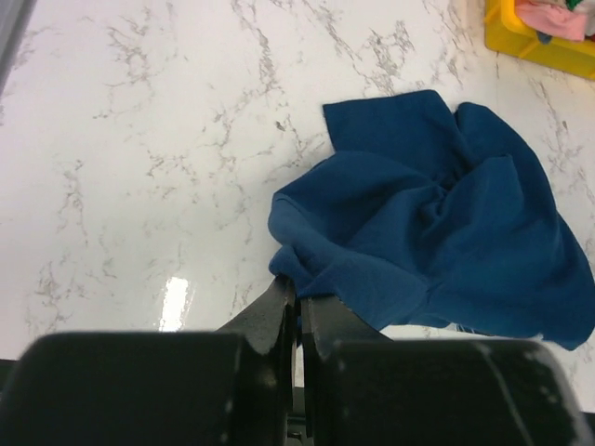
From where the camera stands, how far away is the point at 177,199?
38.4 centimetres

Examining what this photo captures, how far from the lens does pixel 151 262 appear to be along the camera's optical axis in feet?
1.198

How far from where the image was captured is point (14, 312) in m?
0.331

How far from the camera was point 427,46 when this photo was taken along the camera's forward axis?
0.501 m

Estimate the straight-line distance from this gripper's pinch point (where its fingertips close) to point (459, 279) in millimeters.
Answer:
231

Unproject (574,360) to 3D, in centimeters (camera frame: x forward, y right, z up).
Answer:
(44.1, 33.2, -16.6)

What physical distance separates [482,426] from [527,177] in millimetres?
494

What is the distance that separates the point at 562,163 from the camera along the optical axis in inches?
19.90

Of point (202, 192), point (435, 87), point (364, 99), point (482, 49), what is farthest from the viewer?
point (482, 49)

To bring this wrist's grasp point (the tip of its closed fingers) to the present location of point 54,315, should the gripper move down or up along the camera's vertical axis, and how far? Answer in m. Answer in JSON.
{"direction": "down", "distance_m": 0.067}

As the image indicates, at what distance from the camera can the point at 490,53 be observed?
523mm

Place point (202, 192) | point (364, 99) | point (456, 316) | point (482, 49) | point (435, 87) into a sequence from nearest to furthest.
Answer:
point (456, 316)
point (202, 192)
point (364, 99)
point (435, 87)
point (482, 49)

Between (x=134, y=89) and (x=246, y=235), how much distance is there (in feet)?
0.674

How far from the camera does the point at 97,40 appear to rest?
1.327ft

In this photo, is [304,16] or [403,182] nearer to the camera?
[403,182]

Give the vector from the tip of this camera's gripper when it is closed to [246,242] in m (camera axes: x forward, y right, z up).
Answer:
(0.240, -0.058, -0.001)

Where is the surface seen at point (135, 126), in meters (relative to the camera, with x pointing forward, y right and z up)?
(0.392, -0.181, 0.106)

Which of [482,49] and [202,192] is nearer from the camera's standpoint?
[202,192]

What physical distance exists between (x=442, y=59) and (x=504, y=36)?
8.9cm

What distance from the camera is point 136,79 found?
0.404 meters

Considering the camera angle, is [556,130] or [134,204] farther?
[556,130]

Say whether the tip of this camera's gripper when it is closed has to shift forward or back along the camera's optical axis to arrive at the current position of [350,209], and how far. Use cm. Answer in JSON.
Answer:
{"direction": "forward", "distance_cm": 19.8}

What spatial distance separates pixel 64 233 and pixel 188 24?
0.911 feet

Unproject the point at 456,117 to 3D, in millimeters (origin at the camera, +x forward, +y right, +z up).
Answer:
(475, 202, 140)

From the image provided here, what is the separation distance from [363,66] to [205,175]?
0.819 ft

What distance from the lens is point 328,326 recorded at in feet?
0.271

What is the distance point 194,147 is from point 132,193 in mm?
82
